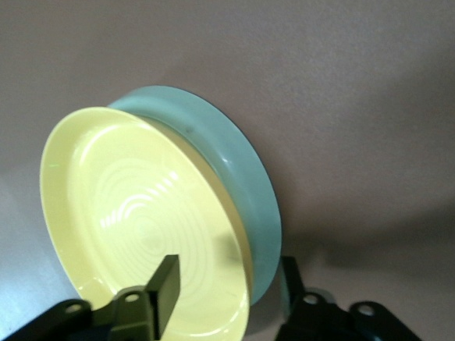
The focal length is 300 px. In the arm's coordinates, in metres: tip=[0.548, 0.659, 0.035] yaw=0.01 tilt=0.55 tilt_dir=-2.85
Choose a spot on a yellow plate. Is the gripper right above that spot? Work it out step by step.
Yellow plate: pixel (130, 196)
Spot straight below the gripper: (250, 254)
Offset right in the picture ≈ -0.097 m
Offset up in the picture ≈ 0.021 m
Picture right, in the arm's axes = (cos(yaw), sin(yaw)) = (cos(0.01), sin(0.01)) = (1.000, 0.010)
Picture up, in the arm's axes = (-sin(yaw), cos(yaw)) = (-0.010, 1.000)
Move = offset right * picture right + offset up * picture up = -0.097 * (1.000, 0.010) + 0.021 * (-0.010, 1.000) = (-0.097, 0.020) m
Goal = tip + move = (0.548, 0.659) + (-0.097, 0.020) = (0.451, 0.679) m
Distance to move = sqrt((-0.097)^2 + 0.020^2) = 0.099 m
Lined up (within 0.02 m)? 0.099 >= 0.02, so no
